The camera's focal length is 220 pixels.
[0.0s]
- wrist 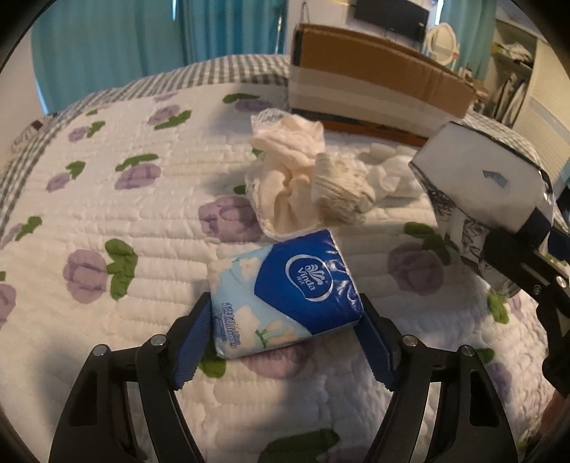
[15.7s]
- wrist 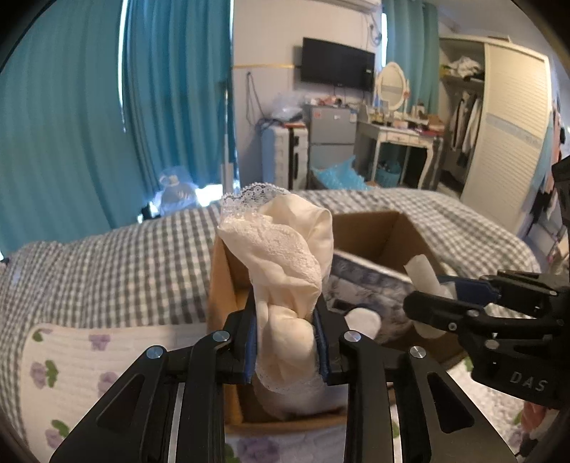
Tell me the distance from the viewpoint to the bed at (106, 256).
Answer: about 0.311 m
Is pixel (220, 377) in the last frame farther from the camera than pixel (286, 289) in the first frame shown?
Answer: no
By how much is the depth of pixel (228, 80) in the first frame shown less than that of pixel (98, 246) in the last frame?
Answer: 0.055 m
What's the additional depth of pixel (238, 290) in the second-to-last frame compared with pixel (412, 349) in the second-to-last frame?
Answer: about 0.037 m
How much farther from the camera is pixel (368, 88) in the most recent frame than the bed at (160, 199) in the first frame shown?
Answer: 1.445 m
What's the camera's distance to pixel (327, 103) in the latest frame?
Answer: about 1.500 m
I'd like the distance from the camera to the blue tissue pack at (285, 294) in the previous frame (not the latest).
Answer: about 0.098 m
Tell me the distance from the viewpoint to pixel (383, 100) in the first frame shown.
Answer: about 0.173 m
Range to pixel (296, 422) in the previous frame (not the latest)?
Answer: about 0.090 m
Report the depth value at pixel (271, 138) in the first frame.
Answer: about 0.133 m
